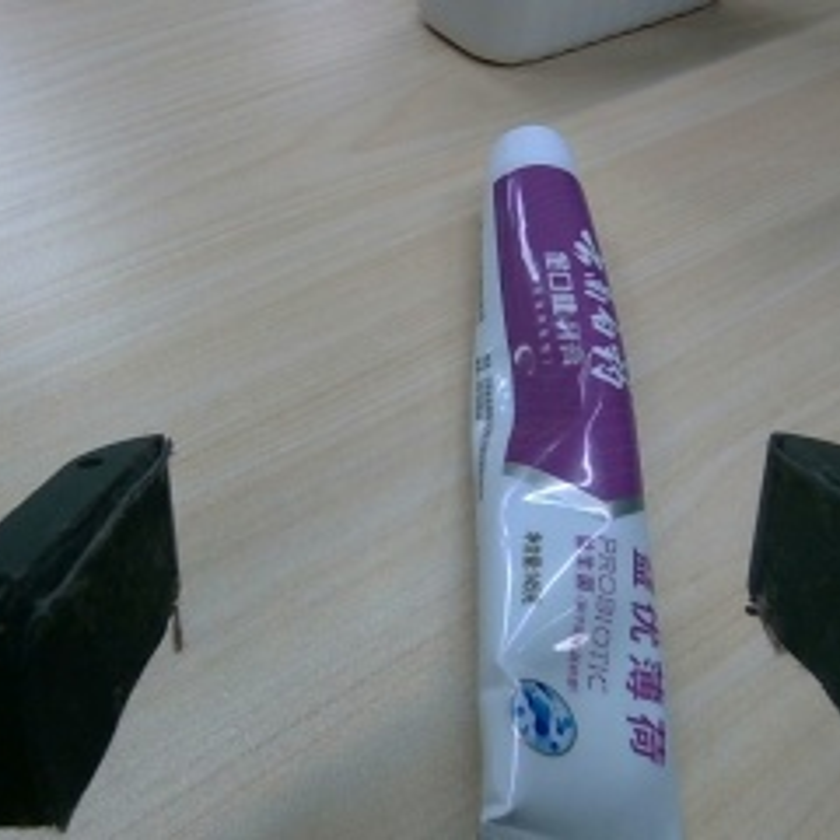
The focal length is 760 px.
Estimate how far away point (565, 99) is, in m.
0.295
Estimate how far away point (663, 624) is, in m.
0.160
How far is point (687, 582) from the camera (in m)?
0.166
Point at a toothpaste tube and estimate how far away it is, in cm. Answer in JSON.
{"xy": [572, 712], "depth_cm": 12.6}
